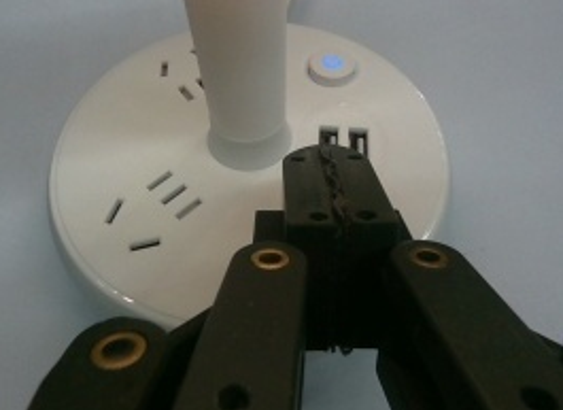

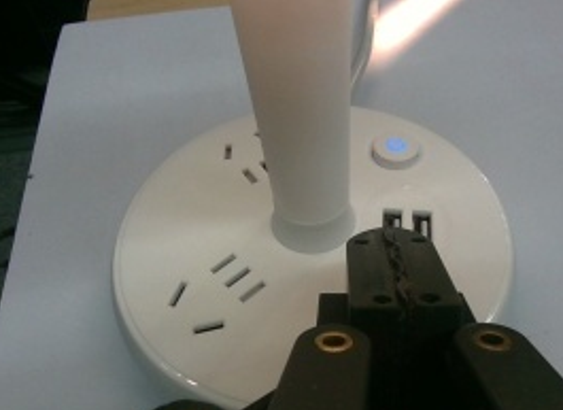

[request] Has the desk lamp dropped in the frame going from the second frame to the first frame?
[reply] No
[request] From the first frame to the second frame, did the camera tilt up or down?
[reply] Up
